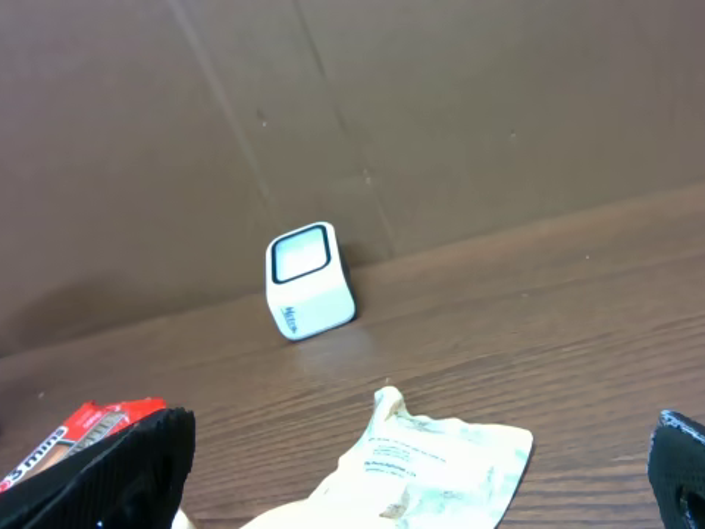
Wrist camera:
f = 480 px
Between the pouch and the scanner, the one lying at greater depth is the scanner.
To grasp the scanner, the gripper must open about 9.3 cm.
